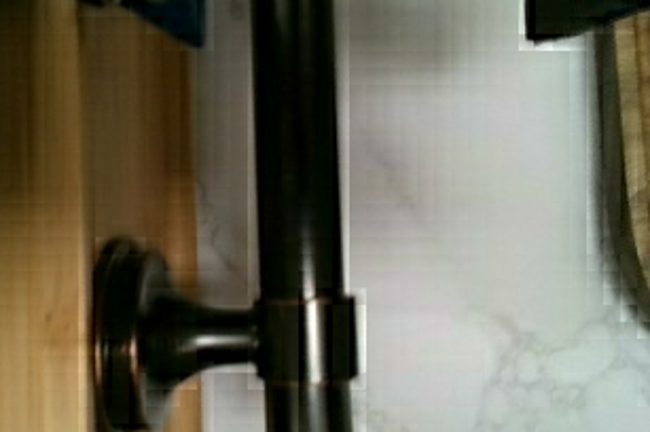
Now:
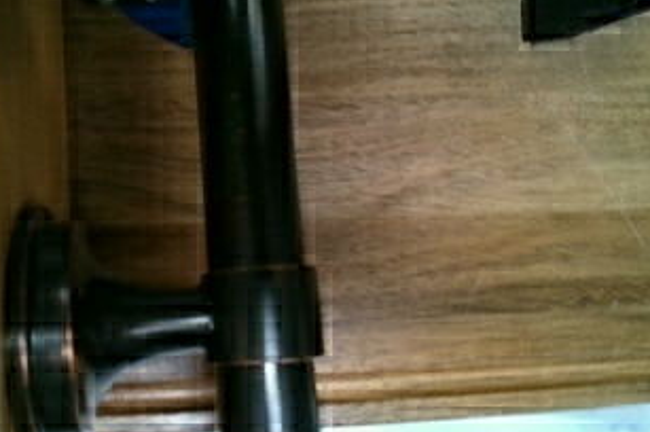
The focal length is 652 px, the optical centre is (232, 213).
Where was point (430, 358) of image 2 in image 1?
out of view
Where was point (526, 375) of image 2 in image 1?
out of view
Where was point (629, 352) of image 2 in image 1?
out of view
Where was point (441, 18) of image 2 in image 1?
out of view
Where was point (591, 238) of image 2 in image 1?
out of view
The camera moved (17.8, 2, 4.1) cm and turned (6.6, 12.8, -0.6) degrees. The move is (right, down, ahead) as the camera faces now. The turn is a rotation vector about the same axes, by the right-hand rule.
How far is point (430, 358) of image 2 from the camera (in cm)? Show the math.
In image 1: out of view, so can't triangulate
Depth by eye ≈ 21.3 cm
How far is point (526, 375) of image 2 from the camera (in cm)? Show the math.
In image 1: out of view, so can't triangulate
Depth by eye ≈ 21.5 cm
